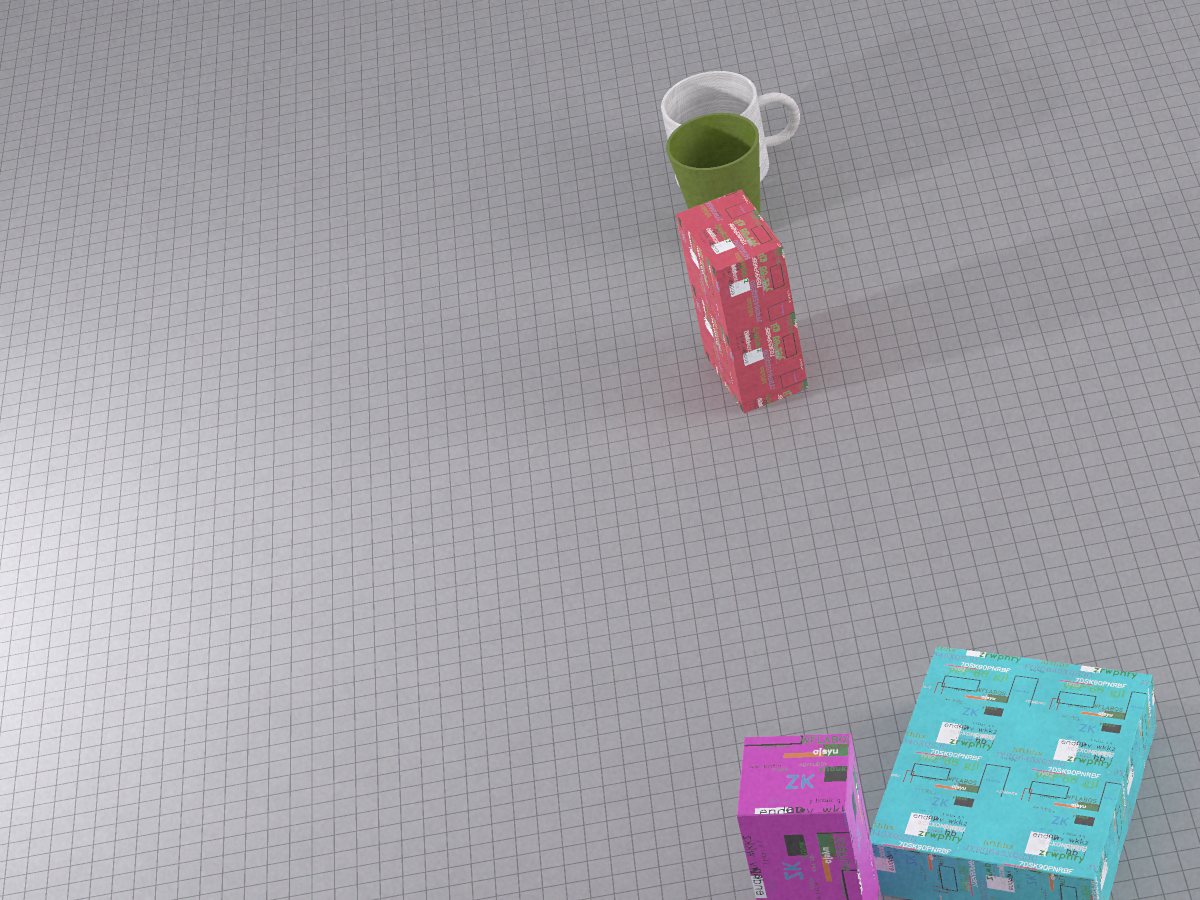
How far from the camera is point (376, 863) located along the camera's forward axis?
2099 millimetres

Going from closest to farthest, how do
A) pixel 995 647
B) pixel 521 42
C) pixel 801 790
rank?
pixel 801 790
pixel 995 647
pixel 521 42

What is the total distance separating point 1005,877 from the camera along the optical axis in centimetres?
192.6

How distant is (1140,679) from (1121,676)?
0.55 inches

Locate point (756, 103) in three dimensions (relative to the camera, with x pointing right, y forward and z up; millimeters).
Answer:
(146, 2592, 324)

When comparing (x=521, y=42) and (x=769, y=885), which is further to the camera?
(x=521, y=42)

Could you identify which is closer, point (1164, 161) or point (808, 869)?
point (808, 869)

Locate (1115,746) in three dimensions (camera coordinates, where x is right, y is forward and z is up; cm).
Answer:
(36.7, 197.5, -21.1)

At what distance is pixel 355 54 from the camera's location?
115.03 inches

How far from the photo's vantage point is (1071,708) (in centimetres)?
200.9

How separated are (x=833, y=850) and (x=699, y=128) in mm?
930

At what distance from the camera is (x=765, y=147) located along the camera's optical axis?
263.1cm

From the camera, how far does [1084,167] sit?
255.7 cm

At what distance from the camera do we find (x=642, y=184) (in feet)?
8.737

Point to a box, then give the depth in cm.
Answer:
(1014, 780), 197.0 cm

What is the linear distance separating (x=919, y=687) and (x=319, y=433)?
0.639m

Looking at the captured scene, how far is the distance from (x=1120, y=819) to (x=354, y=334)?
3.059 feet

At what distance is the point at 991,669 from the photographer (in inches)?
80.72
